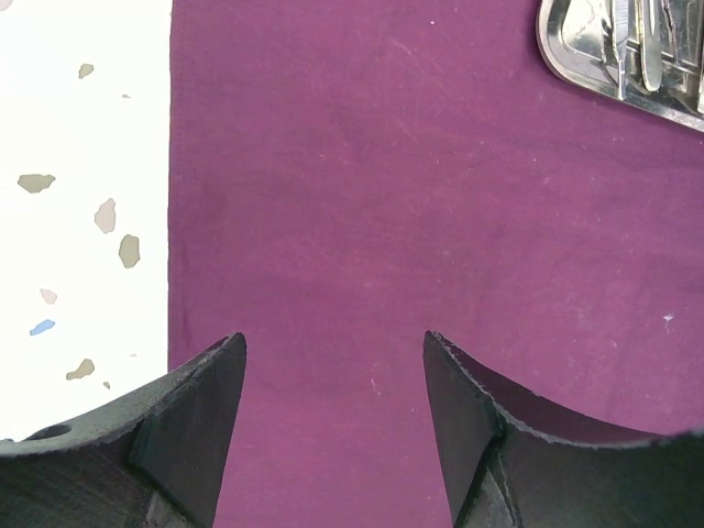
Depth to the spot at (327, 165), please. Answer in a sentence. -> In camera coordinates, the spot at (327, 165) has a depth of 25.1cm.
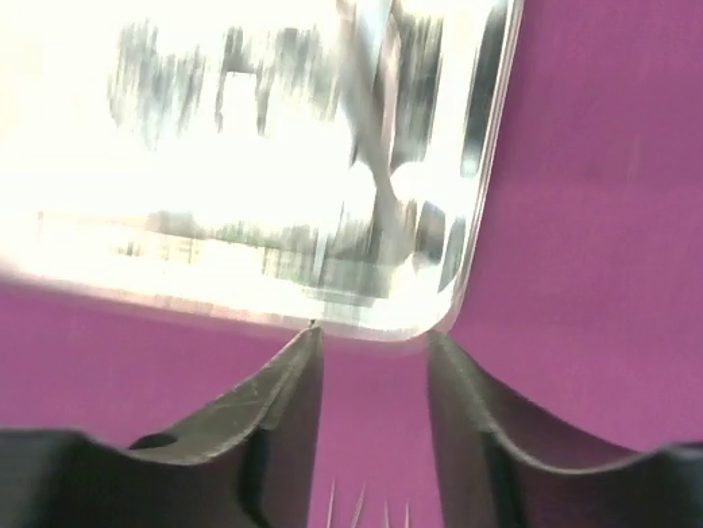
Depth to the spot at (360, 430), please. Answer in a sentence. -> In camera coordinates, the spot at (360, 430) has a depth of 26.2cm.
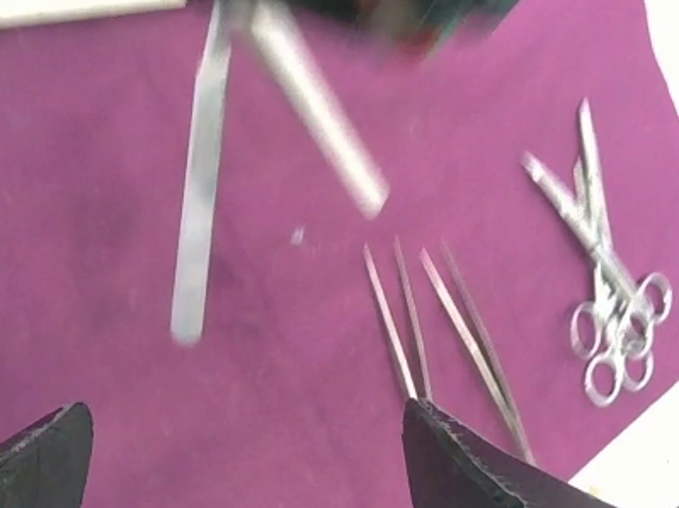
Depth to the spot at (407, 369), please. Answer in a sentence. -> In camera coordinates, the spot at (407, 369) has a depth of 31.4cm.
